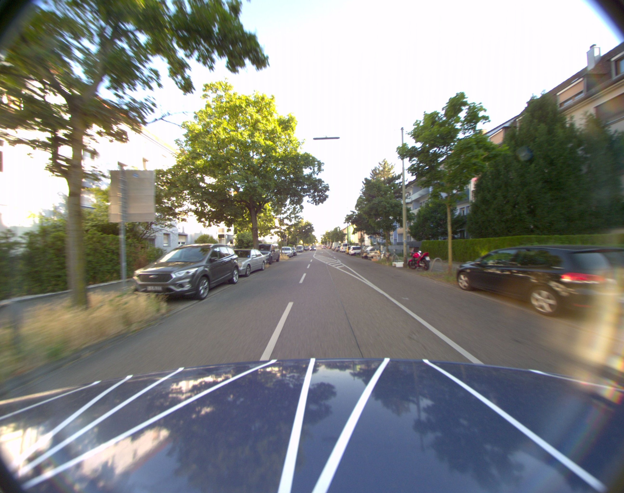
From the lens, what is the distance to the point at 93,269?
28.6 feet

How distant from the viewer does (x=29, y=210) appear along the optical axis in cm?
1225

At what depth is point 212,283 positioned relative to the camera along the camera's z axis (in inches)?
283

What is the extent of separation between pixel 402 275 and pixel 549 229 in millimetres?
8448

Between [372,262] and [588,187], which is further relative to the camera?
[372,262]

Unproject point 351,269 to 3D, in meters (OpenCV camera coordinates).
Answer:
(2.54, 1.33, 14.42)

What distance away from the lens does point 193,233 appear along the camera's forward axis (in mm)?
27512

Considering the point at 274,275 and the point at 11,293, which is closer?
the point at 11,293

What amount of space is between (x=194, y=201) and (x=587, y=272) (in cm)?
1361

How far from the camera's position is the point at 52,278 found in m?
7.49

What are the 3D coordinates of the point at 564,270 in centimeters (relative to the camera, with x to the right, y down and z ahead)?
(497, 42, 433)

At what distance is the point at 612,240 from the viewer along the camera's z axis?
1066cm

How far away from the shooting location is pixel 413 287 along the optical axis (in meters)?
8.63

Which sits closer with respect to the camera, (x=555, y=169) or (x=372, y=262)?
(x=555, y=169)

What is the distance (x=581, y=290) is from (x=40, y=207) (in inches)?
890

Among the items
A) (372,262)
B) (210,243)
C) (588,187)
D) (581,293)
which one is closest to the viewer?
(581,293)

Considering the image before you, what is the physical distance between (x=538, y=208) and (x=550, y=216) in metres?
0.65

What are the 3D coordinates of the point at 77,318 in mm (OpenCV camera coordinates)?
(-4293, 1274, 3996)

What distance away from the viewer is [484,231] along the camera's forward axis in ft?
47.9

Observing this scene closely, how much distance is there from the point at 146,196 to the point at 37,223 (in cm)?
1421

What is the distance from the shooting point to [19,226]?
11796 mm

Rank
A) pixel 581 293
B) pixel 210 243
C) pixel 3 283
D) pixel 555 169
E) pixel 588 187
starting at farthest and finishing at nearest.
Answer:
pixel 210 243
pixel 555 169
pixel 588 187
pixel 3 283
pixel 581 293

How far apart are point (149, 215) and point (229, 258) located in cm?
426
